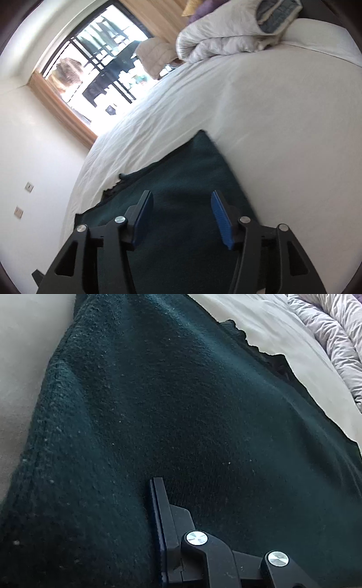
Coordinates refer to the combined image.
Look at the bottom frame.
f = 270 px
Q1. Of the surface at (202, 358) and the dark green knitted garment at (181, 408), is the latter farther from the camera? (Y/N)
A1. N

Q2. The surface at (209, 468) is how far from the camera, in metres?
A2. about 0.147 metres

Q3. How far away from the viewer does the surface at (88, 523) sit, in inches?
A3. about 2.9 inches

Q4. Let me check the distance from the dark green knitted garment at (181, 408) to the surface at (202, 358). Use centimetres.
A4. about 5.5 centimetres

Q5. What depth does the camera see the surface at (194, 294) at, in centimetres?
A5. about 33.6 centimetres

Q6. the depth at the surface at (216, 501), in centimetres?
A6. about 14.3 centimetres

